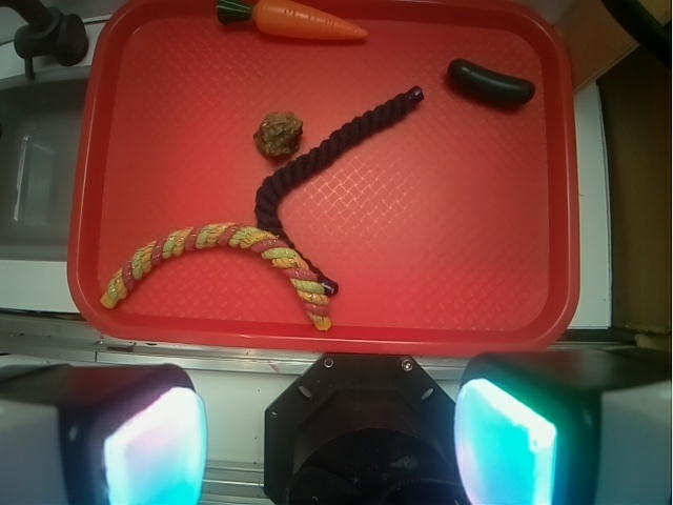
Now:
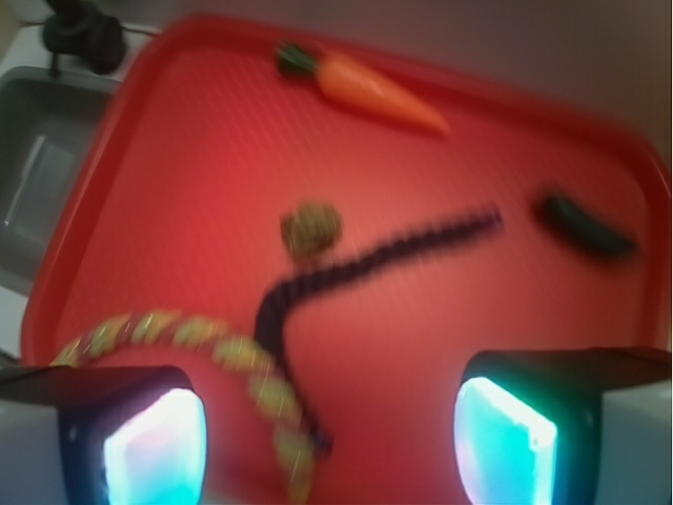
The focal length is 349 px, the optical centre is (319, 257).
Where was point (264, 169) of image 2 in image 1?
[229, 102]
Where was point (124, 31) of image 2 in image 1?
[80, 24]
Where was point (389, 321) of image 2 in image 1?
[356, 190]
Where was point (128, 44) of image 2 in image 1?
[90, 34]
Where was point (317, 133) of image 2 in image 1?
[263, 63]
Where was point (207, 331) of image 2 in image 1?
[221, 229]
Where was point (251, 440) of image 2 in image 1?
[276, 303]
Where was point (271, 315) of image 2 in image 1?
[266, 206]
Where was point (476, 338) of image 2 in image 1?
[424, 185]
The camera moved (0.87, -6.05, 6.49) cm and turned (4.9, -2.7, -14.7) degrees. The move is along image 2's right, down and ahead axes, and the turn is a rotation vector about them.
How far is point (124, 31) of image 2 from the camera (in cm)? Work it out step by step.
Same point in image 1: (80, 24)
Lens distortion: too large to triangulate
Depth ≈ 28.0 cm
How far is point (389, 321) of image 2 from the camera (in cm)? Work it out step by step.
Same point in image 1: (356, 190)
Lens distortion: small
Corrected for the turn = (356, 190) rotated by (-4.9, 2.7, 14.7) degrees = (384, 233)
Shift in y = 233 - 321 = -88 px
Pixels from centre = 233 - 257 = -24 px
Depth = (focal length × move down - pixels from centre × move ahead) / shift = (349 × (-6.05) - (-24) × 6.49) / (-88) = (-2111.45 - (-155.76)) / (-88) = -1955.69 / (-88) = 22.2 cm
